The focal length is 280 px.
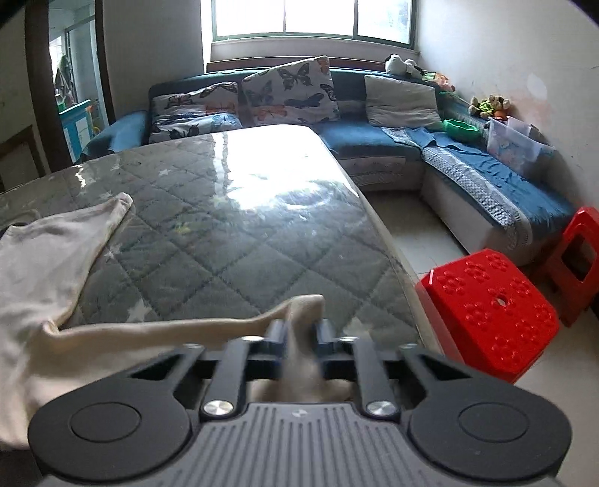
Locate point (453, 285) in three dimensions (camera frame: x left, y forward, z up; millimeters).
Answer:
(-295, 477, -48)

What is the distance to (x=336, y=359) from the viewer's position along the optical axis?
91 mm

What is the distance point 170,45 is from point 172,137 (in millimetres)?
828

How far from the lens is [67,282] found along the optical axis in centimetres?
19.3

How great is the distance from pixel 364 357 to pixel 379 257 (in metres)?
0.16

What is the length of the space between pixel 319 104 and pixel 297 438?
1.95m

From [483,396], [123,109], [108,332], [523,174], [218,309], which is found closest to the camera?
[483,396]

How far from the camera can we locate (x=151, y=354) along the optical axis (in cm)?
13.8

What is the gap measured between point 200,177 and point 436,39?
9.314 feet

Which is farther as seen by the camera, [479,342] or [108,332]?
[479,342]

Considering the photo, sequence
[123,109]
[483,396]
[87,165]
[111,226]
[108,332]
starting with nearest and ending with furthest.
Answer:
[483,396], [108,332], [111,226], [87,165], [123,109]

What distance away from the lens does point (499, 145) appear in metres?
1.29

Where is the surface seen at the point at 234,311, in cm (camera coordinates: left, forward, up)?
(4.6, 19.0, -3.6)

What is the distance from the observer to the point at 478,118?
1.49 metres

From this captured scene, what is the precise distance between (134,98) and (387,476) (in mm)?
2351

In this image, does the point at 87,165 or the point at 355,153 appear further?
the point at 355,153

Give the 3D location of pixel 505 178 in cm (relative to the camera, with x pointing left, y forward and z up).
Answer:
(-109.3, 113.0, 43.2)

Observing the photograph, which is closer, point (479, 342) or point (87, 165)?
point (479, 342)

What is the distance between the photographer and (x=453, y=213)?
1270mm

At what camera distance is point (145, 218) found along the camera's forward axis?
28.0 cm

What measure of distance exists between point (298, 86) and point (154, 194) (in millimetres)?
1668

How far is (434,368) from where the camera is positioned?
0.07m

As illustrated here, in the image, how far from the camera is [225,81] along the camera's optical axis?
1.58 meters
